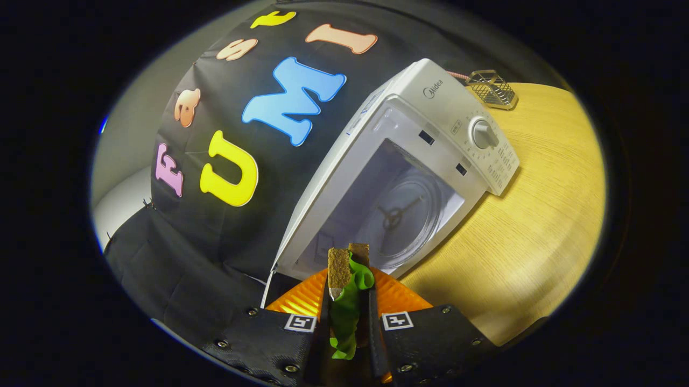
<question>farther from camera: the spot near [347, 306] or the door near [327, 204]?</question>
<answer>The door.</answer>
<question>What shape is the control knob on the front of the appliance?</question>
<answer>The control knob is round.</answer>
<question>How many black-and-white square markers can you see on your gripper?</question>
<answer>Two markers.</answer>
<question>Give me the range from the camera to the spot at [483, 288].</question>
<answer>15.6 cm.</answer>
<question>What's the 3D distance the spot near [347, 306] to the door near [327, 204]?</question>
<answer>13.1 cm.</answer>
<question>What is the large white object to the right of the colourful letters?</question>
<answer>It is a white microwave oven.</answer>
